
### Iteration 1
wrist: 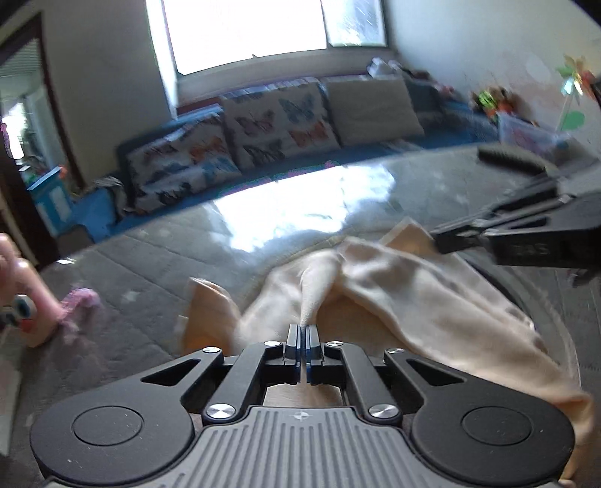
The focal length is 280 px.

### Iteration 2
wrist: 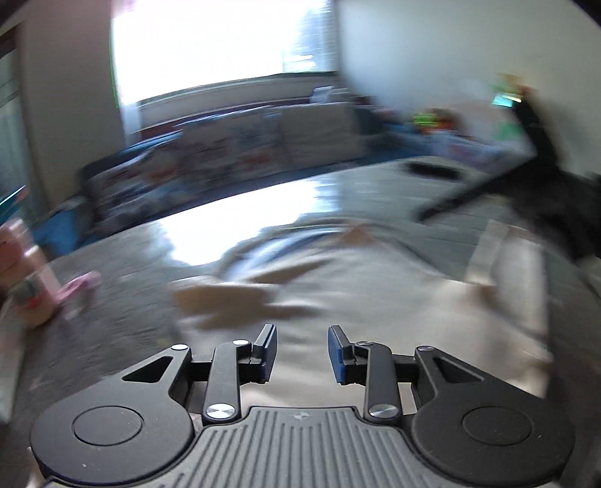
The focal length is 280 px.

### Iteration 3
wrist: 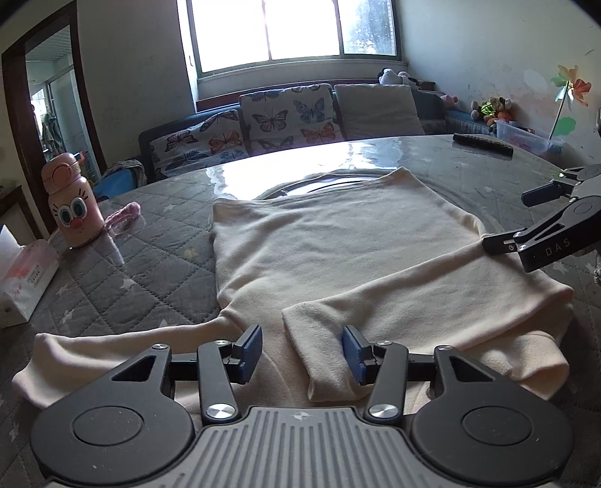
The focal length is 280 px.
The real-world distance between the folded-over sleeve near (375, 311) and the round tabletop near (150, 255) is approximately 0.26m.
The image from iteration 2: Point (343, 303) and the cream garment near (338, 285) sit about 0.03m from each other.
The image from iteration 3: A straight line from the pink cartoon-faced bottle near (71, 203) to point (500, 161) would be 0.79m long.
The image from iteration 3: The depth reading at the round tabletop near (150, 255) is 0.29m.
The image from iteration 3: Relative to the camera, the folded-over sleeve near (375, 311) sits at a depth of 0.19m.
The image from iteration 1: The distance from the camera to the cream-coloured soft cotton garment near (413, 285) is 0.23m.
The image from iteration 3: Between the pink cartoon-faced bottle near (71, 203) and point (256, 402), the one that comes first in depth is point (256, 402).
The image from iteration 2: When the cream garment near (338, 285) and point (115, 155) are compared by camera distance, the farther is point (115, 155).
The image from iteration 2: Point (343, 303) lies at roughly 0.29m from the camera.
